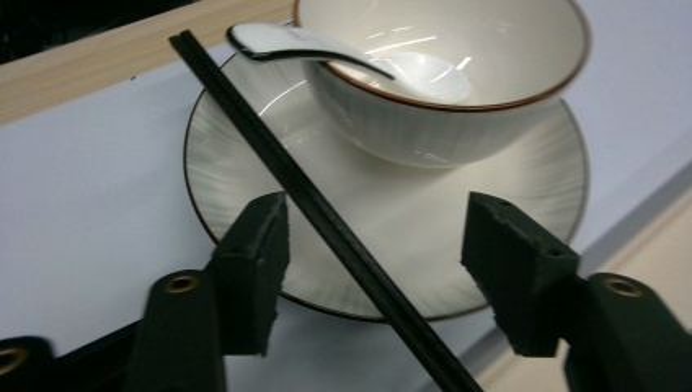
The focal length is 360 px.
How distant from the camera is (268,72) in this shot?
0.654 feet

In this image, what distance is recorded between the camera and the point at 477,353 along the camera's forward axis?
0.141 metres

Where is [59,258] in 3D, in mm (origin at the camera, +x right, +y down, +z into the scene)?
(-133, 29, 163)

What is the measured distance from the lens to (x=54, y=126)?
204mm

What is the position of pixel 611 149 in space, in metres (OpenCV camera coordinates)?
(0.153, -0.027, 0.203)

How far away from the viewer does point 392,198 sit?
0.564 ft

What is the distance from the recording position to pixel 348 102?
12.5cm

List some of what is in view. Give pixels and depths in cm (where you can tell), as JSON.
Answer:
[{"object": "white bowl", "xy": [500, 62], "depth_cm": 16.8}, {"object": "black chopsticks", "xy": [327, 221]}, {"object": "white plate", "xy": [521, 188], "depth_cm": 16.9}, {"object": "white spoon", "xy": [327, 51], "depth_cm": 11.5}]

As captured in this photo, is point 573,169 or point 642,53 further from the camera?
point 642,53

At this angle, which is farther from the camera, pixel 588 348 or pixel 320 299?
pixel 320 299

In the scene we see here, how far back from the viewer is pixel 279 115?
0.197 metres

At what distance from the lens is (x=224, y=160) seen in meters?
0.170

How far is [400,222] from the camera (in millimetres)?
165

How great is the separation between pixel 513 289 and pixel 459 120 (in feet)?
0.188

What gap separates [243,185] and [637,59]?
278mm

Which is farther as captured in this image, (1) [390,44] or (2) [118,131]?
(2) [118,131]

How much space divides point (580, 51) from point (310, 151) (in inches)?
4.87

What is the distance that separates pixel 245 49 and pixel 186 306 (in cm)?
7.1
